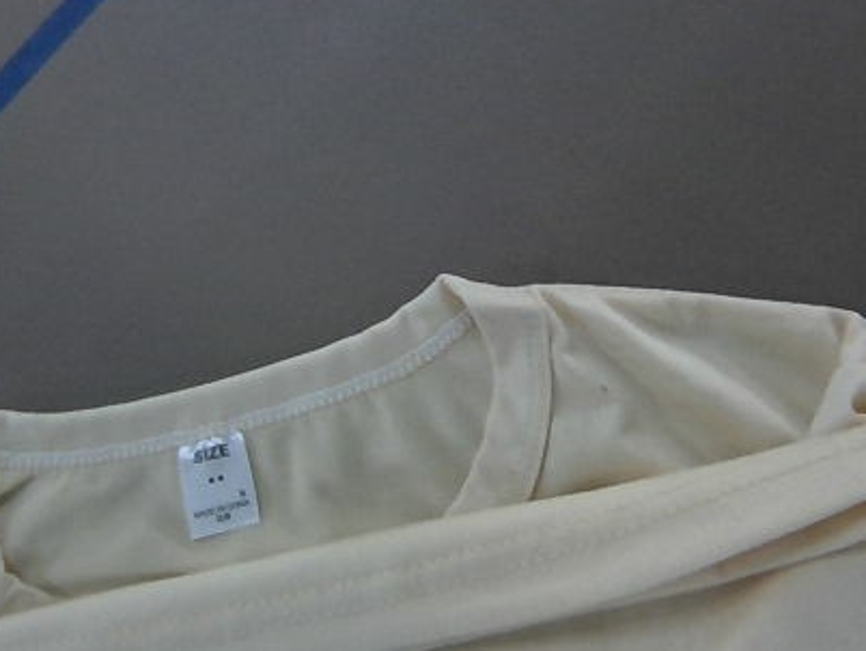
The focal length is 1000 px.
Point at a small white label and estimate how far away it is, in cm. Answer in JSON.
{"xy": [216, 473], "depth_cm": 28.2}
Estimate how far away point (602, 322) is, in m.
0.274
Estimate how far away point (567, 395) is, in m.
0.275
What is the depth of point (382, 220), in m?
0.289
